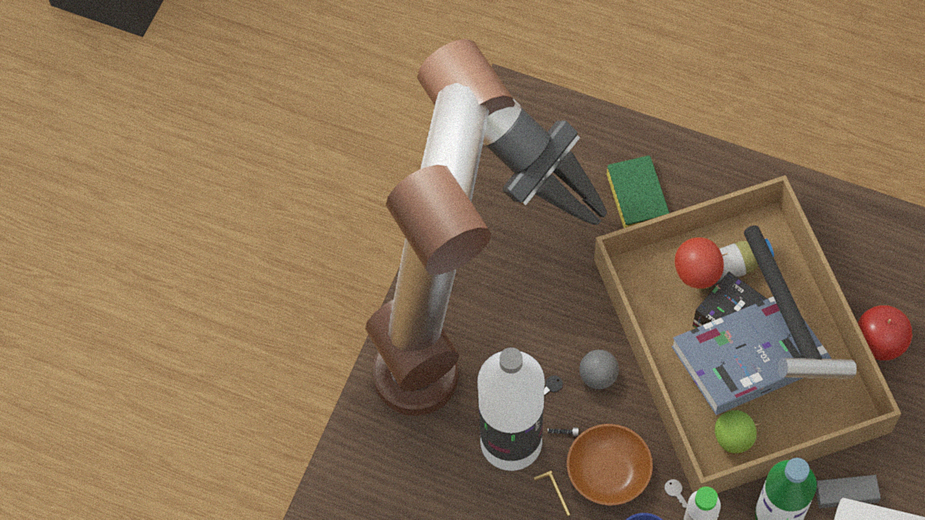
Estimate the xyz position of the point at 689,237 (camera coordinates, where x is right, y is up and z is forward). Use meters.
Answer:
(0.341, 0.034, 2.824)

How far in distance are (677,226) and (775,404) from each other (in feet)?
0.991

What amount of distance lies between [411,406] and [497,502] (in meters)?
0.183

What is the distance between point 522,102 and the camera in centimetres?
293.5

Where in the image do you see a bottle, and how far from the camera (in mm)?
(787, 491), 2488 mm

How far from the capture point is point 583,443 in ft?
8.767

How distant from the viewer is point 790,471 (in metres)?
2.461

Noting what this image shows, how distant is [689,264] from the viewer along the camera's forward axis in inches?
105.53

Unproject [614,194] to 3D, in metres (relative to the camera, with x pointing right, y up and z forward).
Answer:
(0.230, 0.099, 2.847)

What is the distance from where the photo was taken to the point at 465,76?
2.484m

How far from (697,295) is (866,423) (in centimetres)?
32.4

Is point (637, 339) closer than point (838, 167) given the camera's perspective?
Yes

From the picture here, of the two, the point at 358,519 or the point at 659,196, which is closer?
the point at 358,519

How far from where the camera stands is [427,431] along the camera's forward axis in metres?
2.705

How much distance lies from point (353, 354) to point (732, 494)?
1275 millimetres

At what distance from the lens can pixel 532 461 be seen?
2.674m

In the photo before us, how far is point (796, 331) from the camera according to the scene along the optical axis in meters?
2.628

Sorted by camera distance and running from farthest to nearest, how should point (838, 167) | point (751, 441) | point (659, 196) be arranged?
point (838, 167) → point (659, 196) → point (751, 441)
